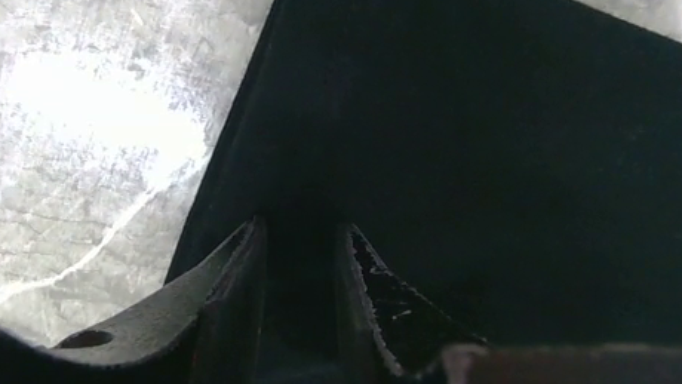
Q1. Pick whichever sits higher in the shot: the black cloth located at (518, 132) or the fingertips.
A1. the black cloth located at (518, 132)

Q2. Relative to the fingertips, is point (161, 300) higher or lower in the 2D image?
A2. lower

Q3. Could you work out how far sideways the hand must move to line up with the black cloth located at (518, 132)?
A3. right 5.6 centimetres

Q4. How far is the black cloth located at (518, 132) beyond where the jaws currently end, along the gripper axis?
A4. 2.0 centimetres

